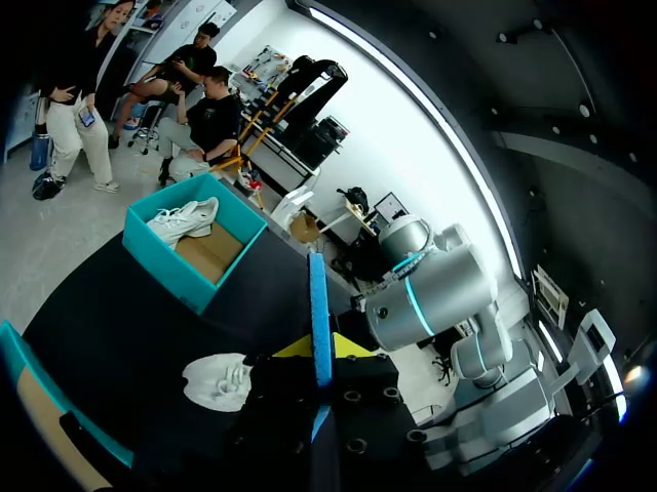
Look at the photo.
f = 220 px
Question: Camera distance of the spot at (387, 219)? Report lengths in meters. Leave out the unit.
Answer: 3.18

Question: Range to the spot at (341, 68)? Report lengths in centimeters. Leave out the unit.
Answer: 156

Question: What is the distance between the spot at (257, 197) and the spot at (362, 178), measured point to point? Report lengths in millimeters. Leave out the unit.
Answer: 1492

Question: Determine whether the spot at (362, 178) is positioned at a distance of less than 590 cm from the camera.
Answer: Yes.

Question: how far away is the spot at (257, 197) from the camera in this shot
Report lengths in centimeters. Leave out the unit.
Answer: 259

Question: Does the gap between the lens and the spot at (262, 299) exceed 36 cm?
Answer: Yes.

